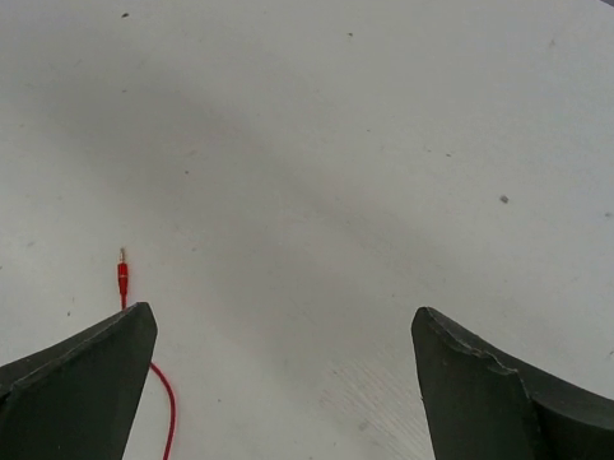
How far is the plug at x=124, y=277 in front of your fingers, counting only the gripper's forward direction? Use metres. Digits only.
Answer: 0.153
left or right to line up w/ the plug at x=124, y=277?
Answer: left
